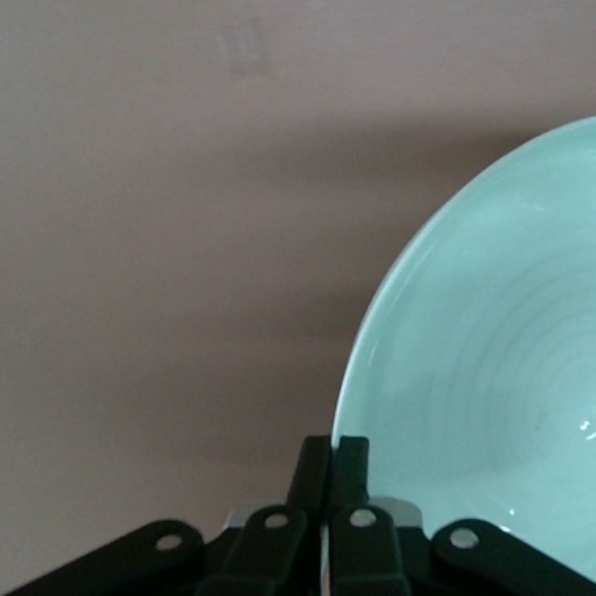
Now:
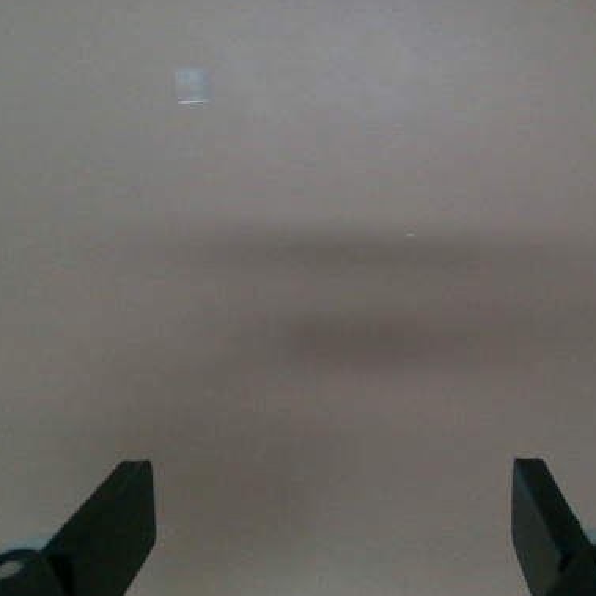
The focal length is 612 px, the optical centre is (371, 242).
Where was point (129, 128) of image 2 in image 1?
[154, 136]
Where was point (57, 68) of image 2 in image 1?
[30, 52]
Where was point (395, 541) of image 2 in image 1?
out of view
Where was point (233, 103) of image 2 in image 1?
[315, 74]
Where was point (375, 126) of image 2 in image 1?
[568, 86]
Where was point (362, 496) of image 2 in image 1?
out of view
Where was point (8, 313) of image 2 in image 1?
[33, 417]
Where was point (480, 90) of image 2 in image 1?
out of view
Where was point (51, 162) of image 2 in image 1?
[49, 202]
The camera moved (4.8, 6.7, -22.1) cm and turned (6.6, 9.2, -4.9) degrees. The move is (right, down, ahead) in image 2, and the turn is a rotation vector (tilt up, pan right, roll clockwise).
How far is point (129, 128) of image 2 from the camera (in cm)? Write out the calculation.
In image 1: (154, 136)
Lens distortion: small
Without the rotation = (154, 136) rotated by (-6.6, -9.2, 4.9) degrees = (48, 179)
Parallax in x = 48 - 129 = -81 px
Pixels from centre = 48 - 371 = -323 px
Depth = (focal length * move right - pixels from centre * move ahead) / parallax = (612 * 4.8 - (-323) * (-22.1)) / (-81) = (2937.6 - 7138.3) / (-81) = -4200.7 / (-81) = 51.9 cm
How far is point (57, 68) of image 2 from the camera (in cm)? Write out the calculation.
In image 1: (30, 52)
Lens distortion: small
Without the rotation = (30, 52) rotated by (-6.6, -9.2, 4.9) degrees = (-81, 76)
Parallax in x = -81 - 57 = -138 px
Pixels from centre = -81 - 371 = -452 px
Depth = (focal length * move right - pixels from centre * move ahead) / parallax = (612 * 4.8 - (-452) * (-22.1)) / (-138) = (2937.6 - 9989.2) / (-138) = -7051.6 / (-138) = 51.1 cm
